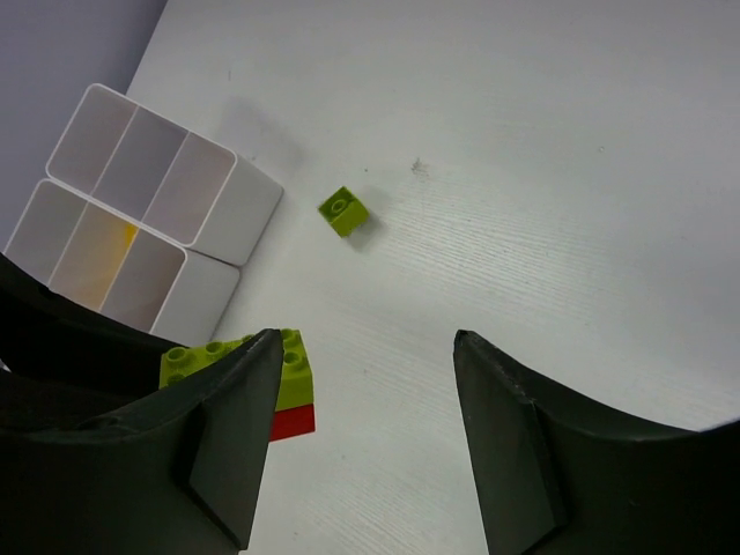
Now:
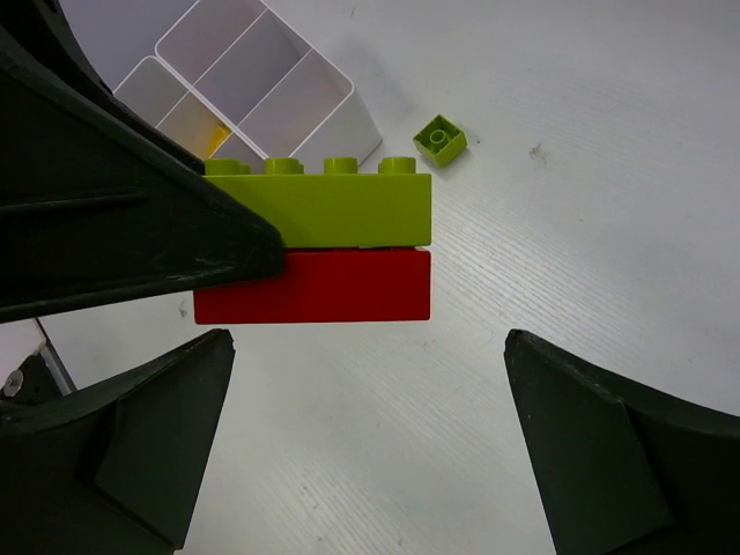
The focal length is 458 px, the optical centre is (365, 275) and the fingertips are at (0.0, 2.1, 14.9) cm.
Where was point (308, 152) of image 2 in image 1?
[213, 225]
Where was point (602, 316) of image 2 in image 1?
[507, 304]
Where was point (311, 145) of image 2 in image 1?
[215, 217]
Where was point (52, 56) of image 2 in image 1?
out of view
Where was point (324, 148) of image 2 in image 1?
[228, 217]
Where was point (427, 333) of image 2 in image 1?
[363, 362]
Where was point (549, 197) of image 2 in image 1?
[438, 205]
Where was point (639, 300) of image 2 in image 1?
[534, 281]
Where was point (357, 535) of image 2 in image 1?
out of view
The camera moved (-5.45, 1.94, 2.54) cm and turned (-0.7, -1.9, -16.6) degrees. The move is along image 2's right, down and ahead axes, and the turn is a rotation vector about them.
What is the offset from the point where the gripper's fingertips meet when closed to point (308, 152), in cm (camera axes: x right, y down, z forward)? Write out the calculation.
In image 1: (213, 225)
Lens distortion: small
Without the rotation = (213, 225) rotated by (0.7, 1.9, 16.6) degrees = (250, 181)
Parallax in x = 250 - 308 = -58 px
Pixels from centre = 250 - 365 = -115 px
Depth = (focal length * move right - pixels from centre * move ahead) / parallax = (458 * (-5.45) - (-115) * 2.54) / (-58) = (-2496.1 - (-292.1)) / (-58) = -2204 / (-58) = 38.0 cm
Right of the camera = (x - centre x) * depth / focal length = (308 - 365) * 38.0 / 458 = -4.7 cm
Down from the camera = (y - centre y) * depth / focal length = (152 - 275) * 38.0 / 458 = -10.2 cm
Offset = (right, down, depth) - fingertips = (-4.7, -10.2, 38.0) - (0.0, 2.1, 14.9) = (-4.7, -12.3, 23.1) cm
Would closing now pinch that exact spot? no
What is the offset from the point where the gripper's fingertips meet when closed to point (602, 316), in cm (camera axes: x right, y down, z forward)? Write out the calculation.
In image 1: (507, 304)
Lens distortion: small
Without the rotation = (507, 304) rotated by (0.7, 1.9, 16.6) degrees = (510, 341)
Parallax in x = 510 - 602 = -92 px
Pixels from centre = 510 - 365 = 145 px
Depth = (focal length * move right - pixels from centre * move ahead) / parallax = (458 * (-5.45) - 145 * 2.54) / (-92) = (-2496.1 - 368.3) / (-92) = -2864.4 / (-92) = 31.1 cm
Right of the camera ≈ 16.2 cm
Down from the camera ≈ 2.8 cm
Offset = (right, down, depth) - fingertips = (16.2, 2.8, 31.1) - (0.0, 2.1, 14.9) = (16.2, 0.7, 16.2) cm
Would closing now pinch that exact spot? no
